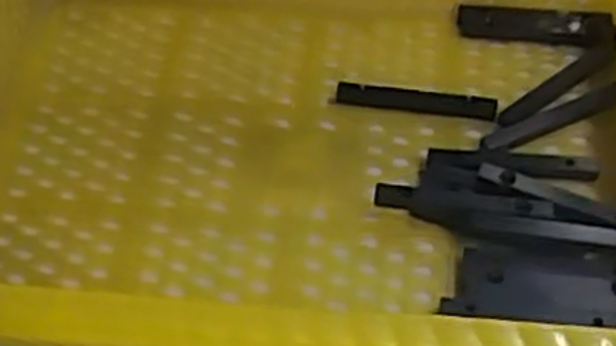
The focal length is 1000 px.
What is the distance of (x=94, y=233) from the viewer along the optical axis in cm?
44.8

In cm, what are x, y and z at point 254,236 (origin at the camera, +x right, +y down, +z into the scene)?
(-2.4, 2.8, 44.4)

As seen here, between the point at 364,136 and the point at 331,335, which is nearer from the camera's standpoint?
the point at 331,335

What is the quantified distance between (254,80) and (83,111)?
0.280 ft

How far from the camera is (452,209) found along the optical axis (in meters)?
0.433

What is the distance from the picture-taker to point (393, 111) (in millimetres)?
477

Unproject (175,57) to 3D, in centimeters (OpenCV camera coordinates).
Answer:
(-6.7, -5.8, 50.3)

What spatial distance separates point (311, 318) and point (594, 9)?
10.06 inches

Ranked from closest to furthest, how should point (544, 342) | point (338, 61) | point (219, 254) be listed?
point (544, 342) < point (219, 254) < point (338, 61)

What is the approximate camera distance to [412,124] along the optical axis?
0.473 meters

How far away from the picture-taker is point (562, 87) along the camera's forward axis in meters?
0.476

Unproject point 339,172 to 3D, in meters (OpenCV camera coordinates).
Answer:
(0.015, 0.000, 0.459)

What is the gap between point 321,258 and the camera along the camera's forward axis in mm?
433

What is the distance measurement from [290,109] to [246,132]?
2.5 centimetres

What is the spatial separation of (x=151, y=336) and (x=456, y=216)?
15.5 cm

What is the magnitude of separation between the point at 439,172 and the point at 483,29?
0.092 m

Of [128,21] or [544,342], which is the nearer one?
[544,342]

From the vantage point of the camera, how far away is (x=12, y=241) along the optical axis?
0.448m

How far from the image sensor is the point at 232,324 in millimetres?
331

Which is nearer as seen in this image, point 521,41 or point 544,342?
point 544,342

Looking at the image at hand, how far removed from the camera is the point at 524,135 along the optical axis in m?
0.457

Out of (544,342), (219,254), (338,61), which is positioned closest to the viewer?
(544,342)

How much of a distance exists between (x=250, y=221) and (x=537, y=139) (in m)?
0.134
